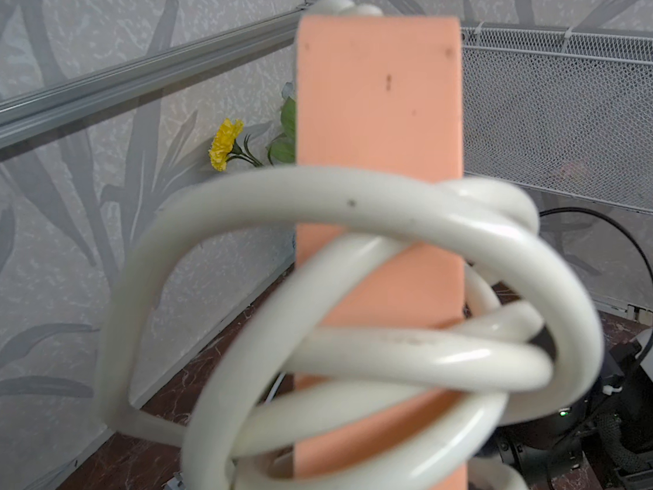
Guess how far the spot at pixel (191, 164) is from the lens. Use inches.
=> 26.0 inches.
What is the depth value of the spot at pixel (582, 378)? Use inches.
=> 2.3 inches.
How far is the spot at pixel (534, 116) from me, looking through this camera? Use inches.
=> 24.4 inches.
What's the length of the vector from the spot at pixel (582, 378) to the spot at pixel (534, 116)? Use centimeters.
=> 67.2 centimeters.
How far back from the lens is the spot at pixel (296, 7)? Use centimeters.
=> 75.1 centimeters.
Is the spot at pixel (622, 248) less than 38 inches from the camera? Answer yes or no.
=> Yes.
